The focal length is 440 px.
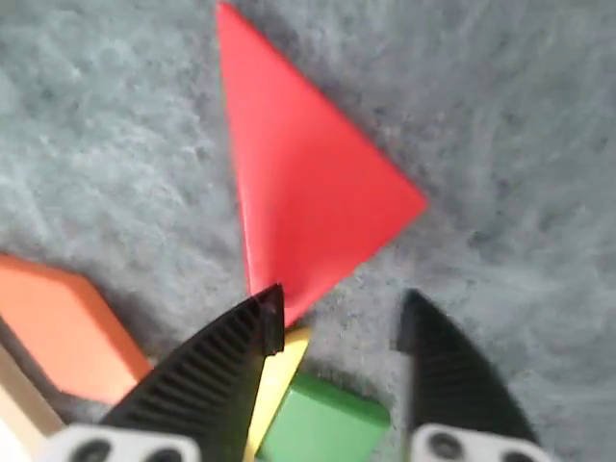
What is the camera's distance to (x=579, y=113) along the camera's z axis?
110mm

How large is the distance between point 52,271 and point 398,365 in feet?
0.366

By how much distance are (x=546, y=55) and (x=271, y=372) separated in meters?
0.117

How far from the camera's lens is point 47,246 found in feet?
0.439

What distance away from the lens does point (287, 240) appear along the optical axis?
0.125 m

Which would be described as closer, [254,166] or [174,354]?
[174,354]

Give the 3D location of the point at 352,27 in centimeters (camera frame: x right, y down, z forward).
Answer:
(1.2, -4.8, 10.7)

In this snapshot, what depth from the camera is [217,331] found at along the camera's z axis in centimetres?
10.2

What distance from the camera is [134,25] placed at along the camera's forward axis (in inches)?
4.31

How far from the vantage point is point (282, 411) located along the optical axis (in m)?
0.144

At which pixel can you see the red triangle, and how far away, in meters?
(308, 202), 0.120 meters

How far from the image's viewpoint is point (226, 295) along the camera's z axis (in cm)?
13.6

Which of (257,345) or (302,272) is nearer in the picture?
(257,345)

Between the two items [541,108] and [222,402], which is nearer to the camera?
[222,402]

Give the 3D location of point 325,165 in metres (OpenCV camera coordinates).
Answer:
(0.006, -0.016, 0.116)

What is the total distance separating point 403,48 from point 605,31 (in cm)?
4.7

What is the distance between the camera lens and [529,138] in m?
0.113

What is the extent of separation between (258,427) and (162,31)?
0.125 metres
